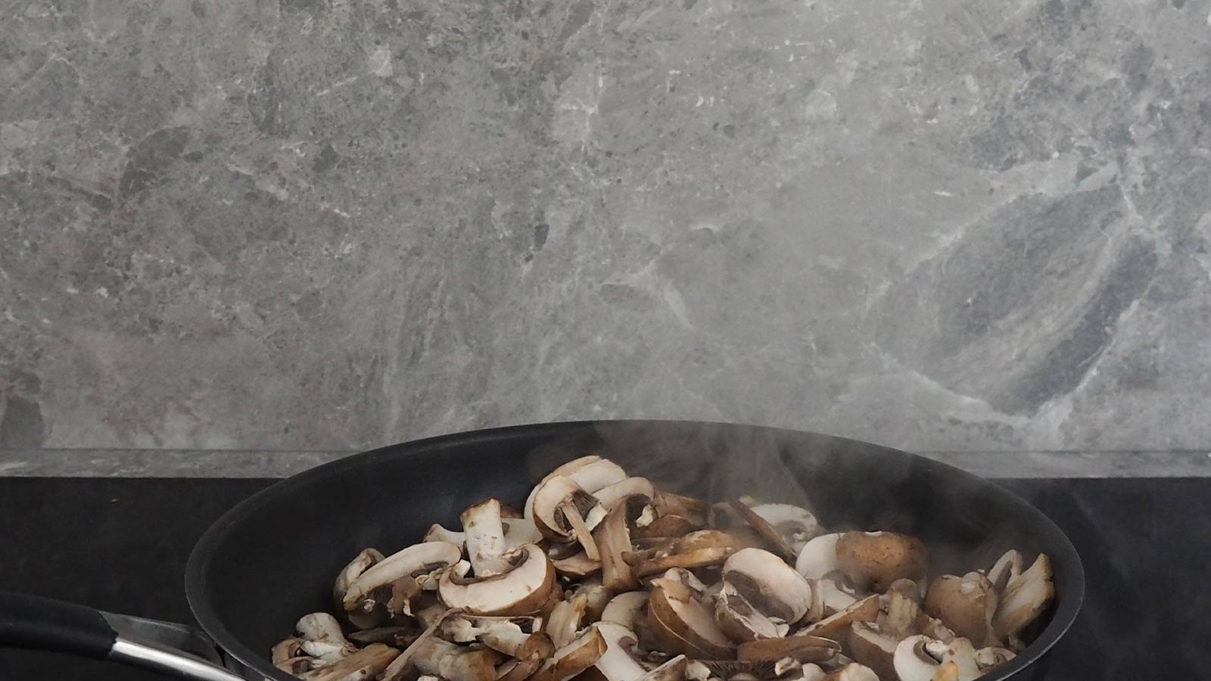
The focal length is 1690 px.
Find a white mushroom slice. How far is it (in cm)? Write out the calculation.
Location: (397, 571)
Opposite edges: (342, 601), (453, 544)
Span in pixels = √((453 - 342)² + (601 - 544)²) = 125 px
Physical span ≈ 3.9 cm
Distance from the camera = focal length · physical span / span in pixels = 1690 · 3.9 / 125 = 52.7 cm
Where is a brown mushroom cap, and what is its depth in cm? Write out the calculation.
Location: (502, 586)
Opposite edges: (440, 596), (554, 576)
Span in pixels = √((554 - 440)² + (596 - 576)²) = 116 px
Physical span ≈ 3.4 cm
Distance from the camera = focal length · physical span / span in pixels = 1690 · 3.4 / 116 = 49.5 cm
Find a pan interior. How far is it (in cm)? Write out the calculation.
Location: (508, 464)
Opposite edges: (199, 543), (1041, 513)
Span in pixels = √((1041 - 199)² + (543 - 513)²) = 843 px
Physical span ≈ 27.3 cm
Distance from the camera = focal length · physical span / span in pixels = 1690 · 27.3 / 843 = 54.7 cm
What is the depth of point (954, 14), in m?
0.613
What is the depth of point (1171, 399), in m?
0.659
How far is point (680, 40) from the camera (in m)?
0.611
